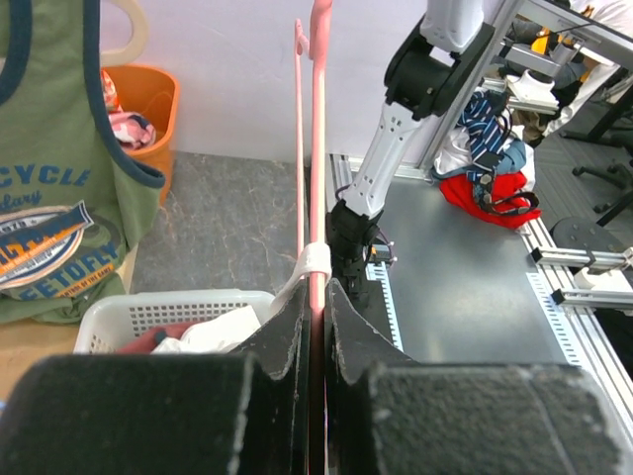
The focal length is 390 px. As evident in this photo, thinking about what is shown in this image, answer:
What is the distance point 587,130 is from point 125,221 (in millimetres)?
3607

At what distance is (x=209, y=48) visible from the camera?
75.7 centimetres

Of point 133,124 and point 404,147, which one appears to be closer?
point 404,147

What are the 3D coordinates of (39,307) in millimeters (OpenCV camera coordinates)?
(-383, 93, 518)

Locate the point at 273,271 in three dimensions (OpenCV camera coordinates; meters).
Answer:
(-0.092, 0.062, 0.734)

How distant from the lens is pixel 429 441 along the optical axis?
30 mm

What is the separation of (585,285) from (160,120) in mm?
998

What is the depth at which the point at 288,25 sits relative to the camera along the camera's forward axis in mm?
734

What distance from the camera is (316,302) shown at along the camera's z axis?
11.7 cm

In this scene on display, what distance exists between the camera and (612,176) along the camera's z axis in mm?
2617

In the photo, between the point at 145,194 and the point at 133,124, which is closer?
the point at 145,194

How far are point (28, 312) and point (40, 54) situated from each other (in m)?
0.33

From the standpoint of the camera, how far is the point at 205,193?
0.82 metres

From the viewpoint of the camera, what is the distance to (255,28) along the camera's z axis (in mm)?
734

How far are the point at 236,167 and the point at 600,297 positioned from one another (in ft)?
2.82

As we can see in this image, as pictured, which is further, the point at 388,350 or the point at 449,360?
the point at 449,360

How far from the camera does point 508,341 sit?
2.433ft

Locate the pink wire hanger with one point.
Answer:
(318, 147)
